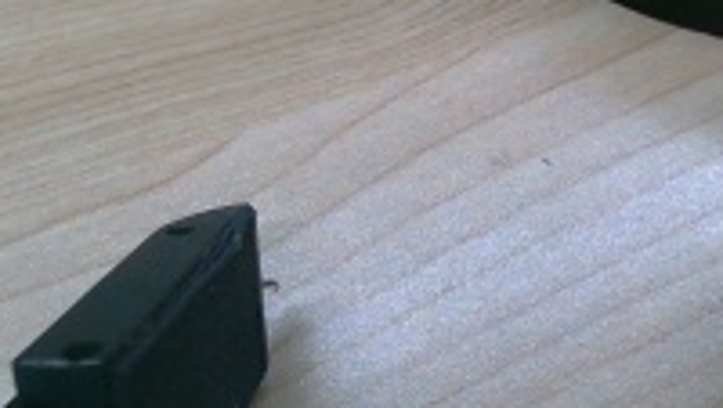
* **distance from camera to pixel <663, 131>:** 4.8 inches
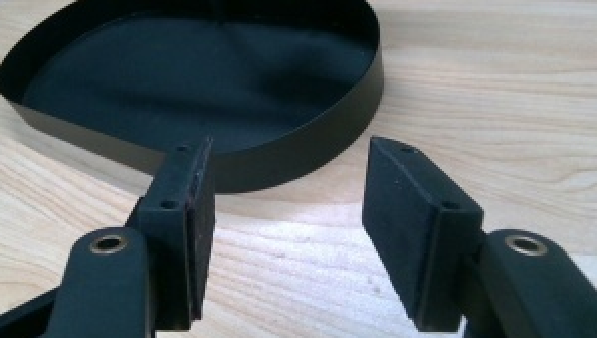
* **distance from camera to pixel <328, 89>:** 9.7 inches
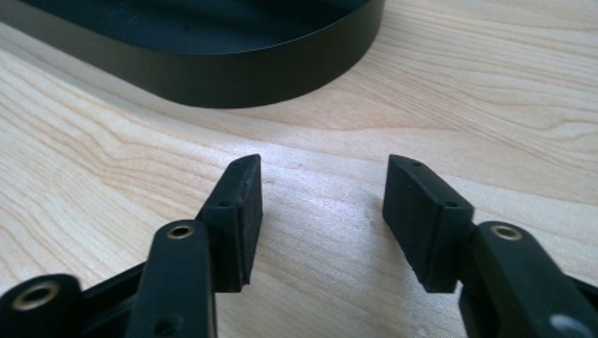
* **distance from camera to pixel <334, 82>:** 5.6 inches
